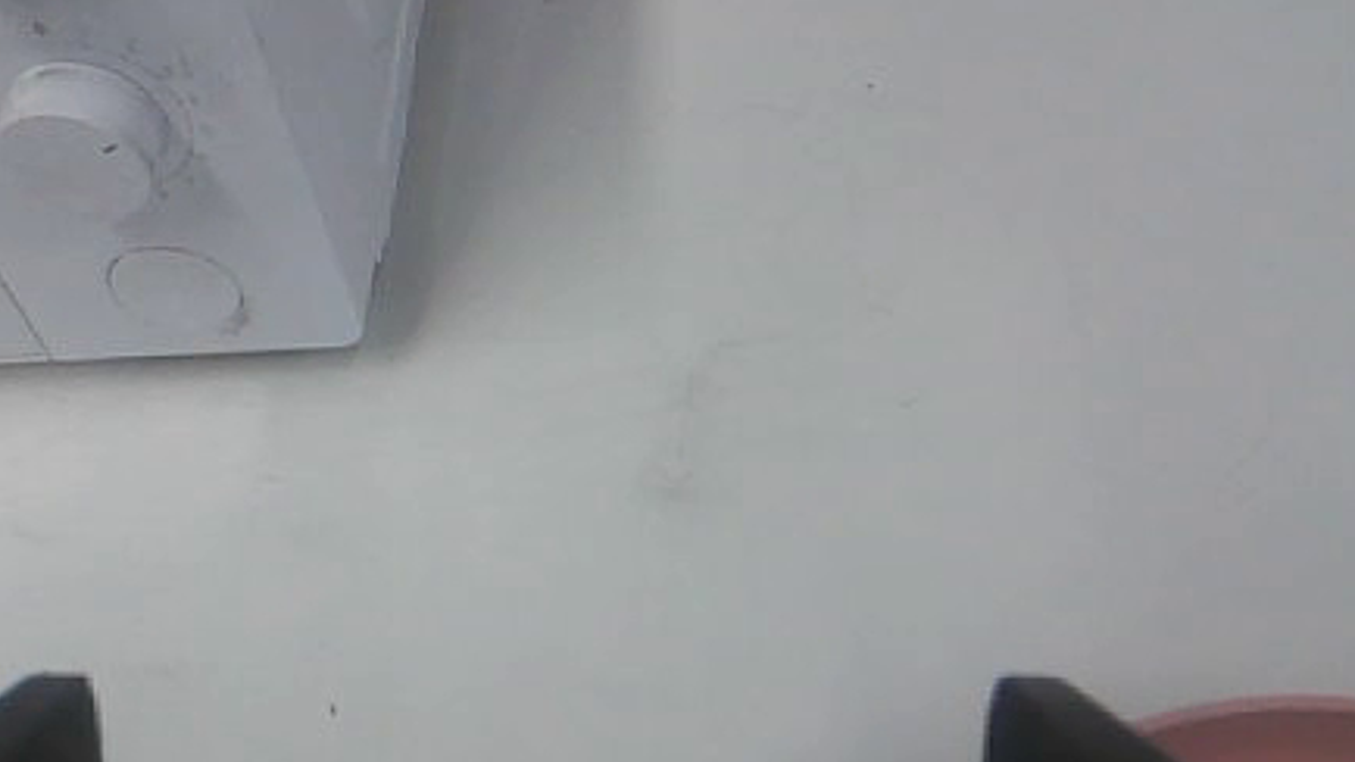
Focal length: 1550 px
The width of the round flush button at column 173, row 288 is 3.5 centimetres.
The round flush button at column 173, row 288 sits 41.6 centimetres from the camera.
